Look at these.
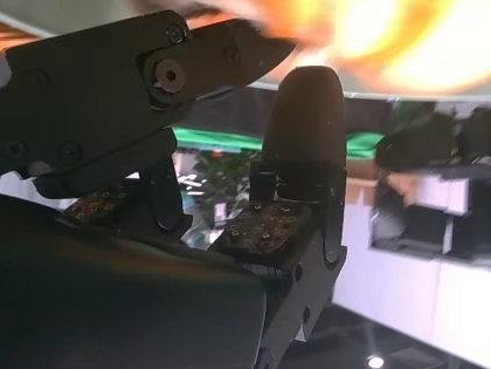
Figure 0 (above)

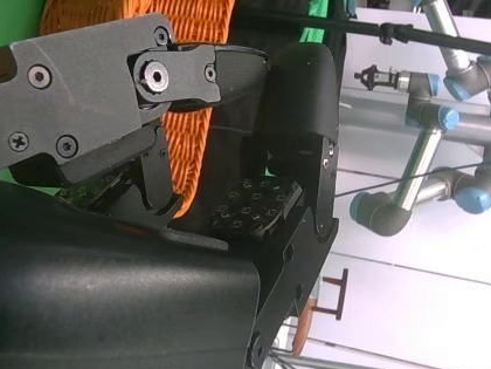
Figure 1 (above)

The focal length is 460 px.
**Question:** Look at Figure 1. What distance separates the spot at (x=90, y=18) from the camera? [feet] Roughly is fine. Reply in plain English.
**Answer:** The camera is separated from the spot at (x=90, y=18) by 1 foot.

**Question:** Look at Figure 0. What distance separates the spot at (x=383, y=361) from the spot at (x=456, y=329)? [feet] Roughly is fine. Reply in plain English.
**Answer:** A straight line from the spot at (x=383, y=361) to the spot at (x=456, y=329) would be 6 feet long.

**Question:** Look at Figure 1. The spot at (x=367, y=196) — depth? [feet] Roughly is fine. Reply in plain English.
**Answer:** The spot at (x=367, y=196) sits 5 feet from the camera.

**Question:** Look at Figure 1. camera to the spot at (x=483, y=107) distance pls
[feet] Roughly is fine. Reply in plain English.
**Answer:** The estimated depth of the spot at (x=483, y=107) from the camera is 5 feet.

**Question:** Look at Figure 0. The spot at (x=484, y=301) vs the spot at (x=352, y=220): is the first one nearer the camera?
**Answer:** Yep.

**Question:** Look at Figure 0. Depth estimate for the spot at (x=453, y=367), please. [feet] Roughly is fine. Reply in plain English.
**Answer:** The spot at (x=453, y=367) is at a depth of 12 feet.

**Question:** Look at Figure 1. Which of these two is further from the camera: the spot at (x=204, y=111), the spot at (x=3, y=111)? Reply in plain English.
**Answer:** Checking the spot at (x=204, y=111) against the spot at (x=3, y=111), the farther from the camera turns out to be the spot at (x=204, y=111).

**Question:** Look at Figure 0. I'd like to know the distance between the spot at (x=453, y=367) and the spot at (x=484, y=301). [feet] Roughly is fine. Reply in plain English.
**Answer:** The estimated distance from the spot at (x=484, y=301) to the spot at (x=453, y=367) is 7 feet.

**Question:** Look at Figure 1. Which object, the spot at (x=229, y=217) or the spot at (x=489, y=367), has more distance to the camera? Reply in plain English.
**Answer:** Out of the spot at (x=229, y=217) and the spot at (x=489, y=367), the one further from the camera is the spot at (x=489, y=367).

